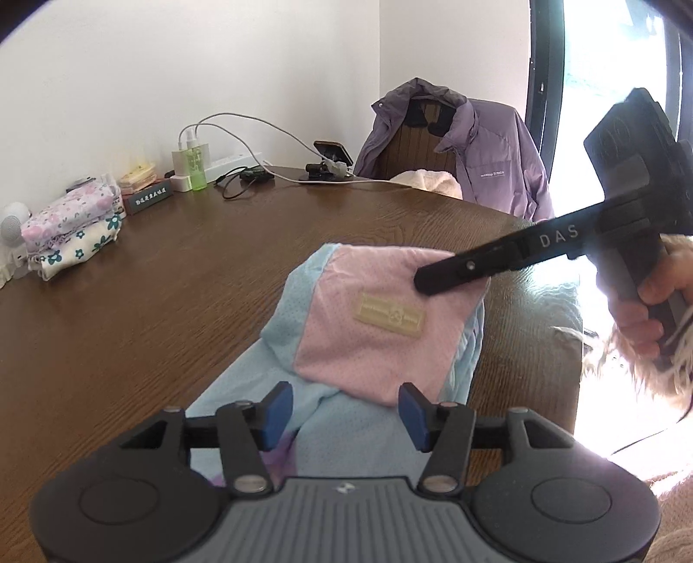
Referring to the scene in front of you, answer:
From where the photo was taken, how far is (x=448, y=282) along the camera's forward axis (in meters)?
0.179

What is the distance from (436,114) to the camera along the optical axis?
76.8 centimetres

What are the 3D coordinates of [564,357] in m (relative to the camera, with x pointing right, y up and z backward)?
(0.172, -0.034, -0.211)

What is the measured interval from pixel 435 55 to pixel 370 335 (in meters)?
1.256

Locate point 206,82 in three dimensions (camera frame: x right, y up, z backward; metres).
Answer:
(-0.330, 0.546, -0.561)

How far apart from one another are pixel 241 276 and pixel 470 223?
11.80 inches

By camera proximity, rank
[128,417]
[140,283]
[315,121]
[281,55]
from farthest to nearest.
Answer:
[315,121]
[281,55]
[140,283]
[128,417]

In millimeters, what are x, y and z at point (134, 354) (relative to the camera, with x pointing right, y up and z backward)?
(-168, -32, -214)

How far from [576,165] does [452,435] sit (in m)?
1.299

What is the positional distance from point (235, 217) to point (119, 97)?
1.411ft

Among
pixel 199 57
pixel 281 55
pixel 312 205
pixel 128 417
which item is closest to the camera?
pixel 128 417

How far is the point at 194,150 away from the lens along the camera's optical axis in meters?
0.515

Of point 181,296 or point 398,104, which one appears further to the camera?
point 398,104

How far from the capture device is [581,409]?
18.0cm

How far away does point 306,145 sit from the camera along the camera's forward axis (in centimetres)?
88.4

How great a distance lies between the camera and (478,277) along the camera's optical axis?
168 mm

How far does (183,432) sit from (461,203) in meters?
0.489

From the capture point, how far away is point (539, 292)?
0.280 m

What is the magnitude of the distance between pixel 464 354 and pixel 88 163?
2.329 ft

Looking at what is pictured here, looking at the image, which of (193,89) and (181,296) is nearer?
(181,296)

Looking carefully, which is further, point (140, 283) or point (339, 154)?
point (339, 154)

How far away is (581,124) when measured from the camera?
0.783 m

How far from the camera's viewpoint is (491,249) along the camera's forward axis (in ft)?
0.501
